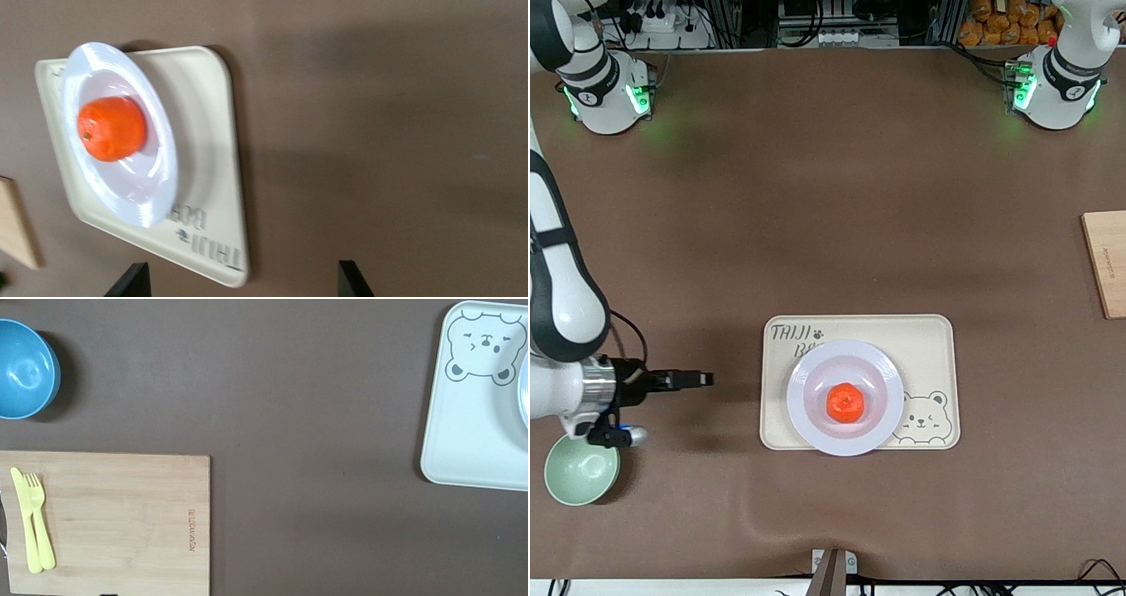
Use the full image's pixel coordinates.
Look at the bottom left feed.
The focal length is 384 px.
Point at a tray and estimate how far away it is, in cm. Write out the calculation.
Location: (480, 431)
Endpoints: (493, 487), (509, 304)
Size in pixels = √((509 − 493)² + (487 − 304)²) = 184 px
Actual size ≈ 26.9 cm
Depth = focal length × actual size ÷ size in pixels = 384 × 26.9 ÷ 184 = 56.1 cm
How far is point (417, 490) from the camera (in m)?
0.596
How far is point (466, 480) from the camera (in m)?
0.588
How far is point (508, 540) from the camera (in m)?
0.607
